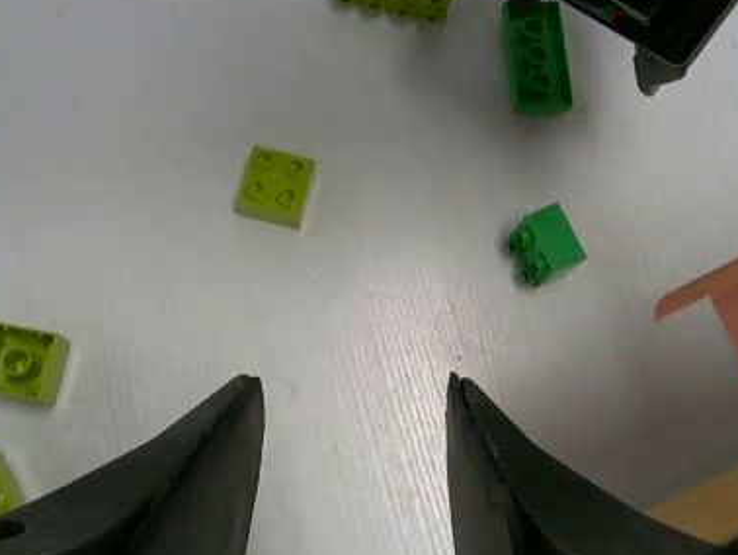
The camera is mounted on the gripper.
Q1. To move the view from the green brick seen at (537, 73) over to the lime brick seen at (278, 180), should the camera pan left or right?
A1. left

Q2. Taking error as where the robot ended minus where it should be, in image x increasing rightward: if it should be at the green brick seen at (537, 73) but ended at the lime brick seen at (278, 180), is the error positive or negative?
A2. negative

